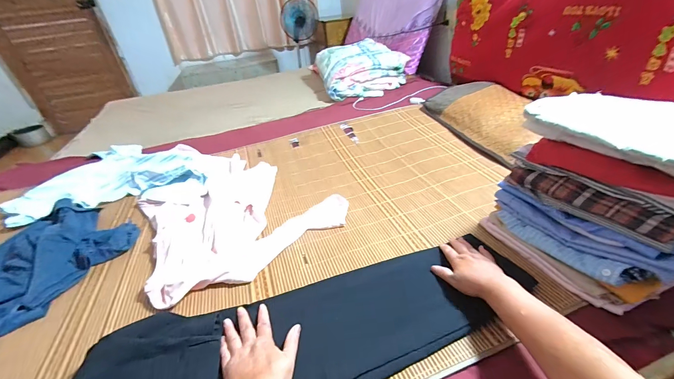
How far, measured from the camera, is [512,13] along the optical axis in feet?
3.515

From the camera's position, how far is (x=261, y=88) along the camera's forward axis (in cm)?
167.9

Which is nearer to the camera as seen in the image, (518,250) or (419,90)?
(518,250)

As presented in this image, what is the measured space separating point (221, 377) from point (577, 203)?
0.646 metres

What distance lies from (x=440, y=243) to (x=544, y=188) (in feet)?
0.734

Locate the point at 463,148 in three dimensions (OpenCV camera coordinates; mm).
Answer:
(433, -143, 1004)

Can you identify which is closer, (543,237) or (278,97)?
(543,237)

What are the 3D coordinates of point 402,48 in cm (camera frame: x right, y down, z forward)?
(37.4, -80.0, 165.8)

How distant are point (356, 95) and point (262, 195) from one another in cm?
83.0

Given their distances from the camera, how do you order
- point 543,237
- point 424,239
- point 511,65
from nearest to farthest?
point 543,237
point 424,239
point 511,65

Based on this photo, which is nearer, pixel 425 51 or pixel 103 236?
pixel 103 236

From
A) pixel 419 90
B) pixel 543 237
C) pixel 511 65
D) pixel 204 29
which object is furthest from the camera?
pixel 204 29

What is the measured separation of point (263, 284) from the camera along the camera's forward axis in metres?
0.598

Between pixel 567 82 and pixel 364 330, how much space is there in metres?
1.024

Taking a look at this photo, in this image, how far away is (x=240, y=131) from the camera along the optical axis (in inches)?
52.86

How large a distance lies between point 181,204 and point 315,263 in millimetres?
461

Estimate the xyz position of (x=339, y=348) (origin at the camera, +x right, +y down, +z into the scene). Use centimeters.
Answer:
(0.4, 25.6, 47.0)

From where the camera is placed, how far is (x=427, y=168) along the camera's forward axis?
931 mm

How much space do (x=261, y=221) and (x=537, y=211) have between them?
2.036 feet

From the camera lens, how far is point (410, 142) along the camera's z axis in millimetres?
1079

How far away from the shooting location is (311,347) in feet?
1.560

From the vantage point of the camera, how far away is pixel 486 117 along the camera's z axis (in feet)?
3.316

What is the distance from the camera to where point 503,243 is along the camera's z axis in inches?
24.35
